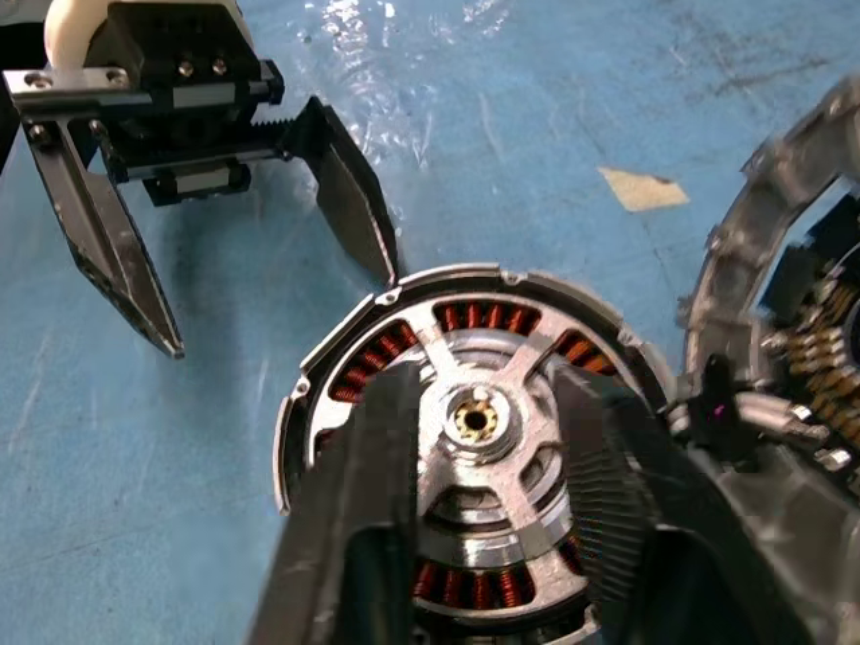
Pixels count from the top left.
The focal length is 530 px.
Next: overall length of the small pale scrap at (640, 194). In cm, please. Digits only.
2.8
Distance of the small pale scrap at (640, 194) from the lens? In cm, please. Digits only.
20.2
